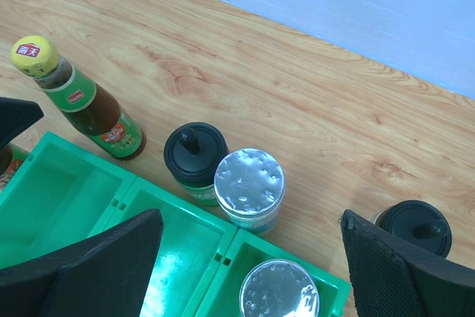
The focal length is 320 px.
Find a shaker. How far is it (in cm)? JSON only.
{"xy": [195, 147], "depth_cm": 29.2}
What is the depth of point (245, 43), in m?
0.475
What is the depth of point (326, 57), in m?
0.464
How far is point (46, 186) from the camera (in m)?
0.364
